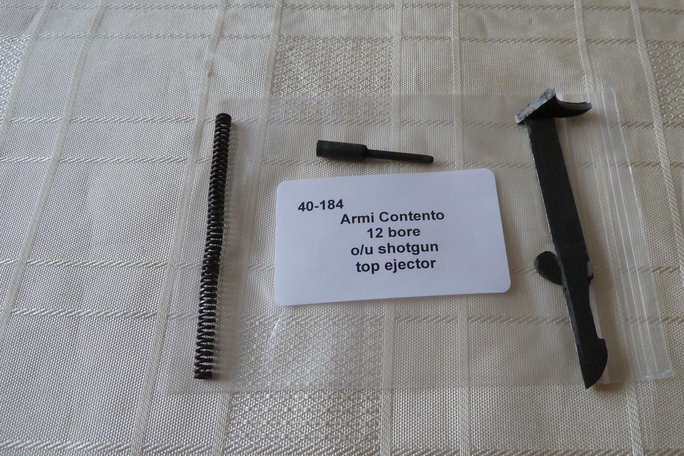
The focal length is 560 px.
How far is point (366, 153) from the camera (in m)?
0.163
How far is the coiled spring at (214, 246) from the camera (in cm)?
15.5
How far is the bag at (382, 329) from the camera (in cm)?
15.9
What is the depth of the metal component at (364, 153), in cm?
16.5
